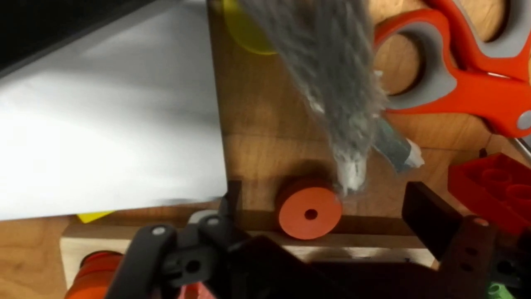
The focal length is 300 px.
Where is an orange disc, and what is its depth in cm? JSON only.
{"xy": [310, 209], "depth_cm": 16.7}
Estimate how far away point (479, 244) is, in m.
0.095
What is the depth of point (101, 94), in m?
0.112
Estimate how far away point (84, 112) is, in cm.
11.3
